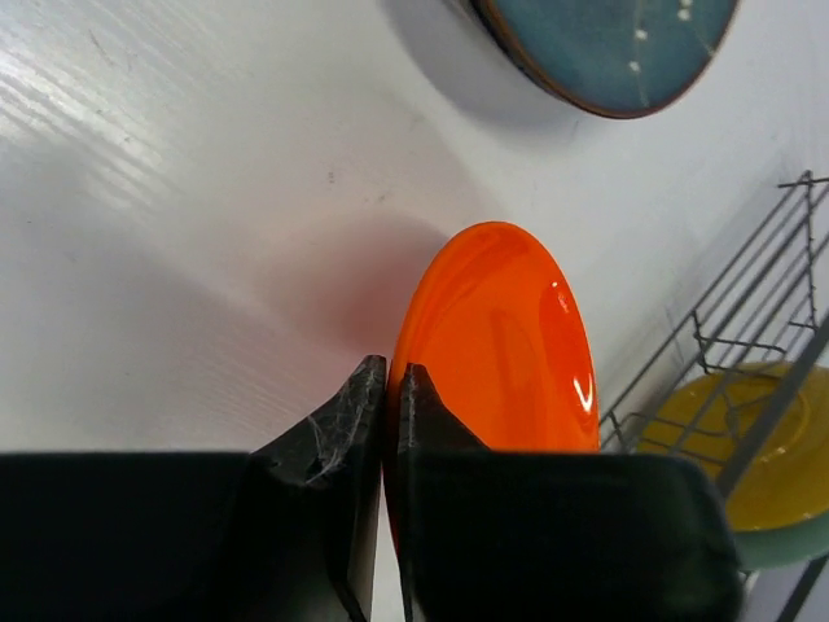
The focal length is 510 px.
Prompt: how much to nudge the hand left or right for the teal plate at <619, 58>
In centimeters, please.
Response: Right: 10.1 centimeters.

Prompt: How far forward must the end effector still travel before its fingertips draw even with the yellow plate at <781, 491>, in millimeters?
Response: Around 27 millimeters.

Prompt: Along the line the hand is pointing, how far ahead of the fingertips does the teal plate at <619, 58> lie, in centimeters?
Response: Around 16.3 centimeters.

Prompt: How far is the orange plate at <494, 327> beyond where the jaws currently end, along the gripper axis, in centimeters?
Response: Around 4.6 centimeters.

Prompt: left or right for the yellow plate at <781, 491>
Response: Right.

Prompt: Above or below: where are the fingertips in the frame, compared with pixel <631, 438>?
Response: Above.

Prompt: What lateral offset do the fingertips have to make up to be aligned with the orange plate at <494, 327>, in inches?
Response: Right: 1.5 inches.

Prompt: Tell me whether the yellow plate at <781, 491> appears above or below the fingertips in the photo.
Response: Below.

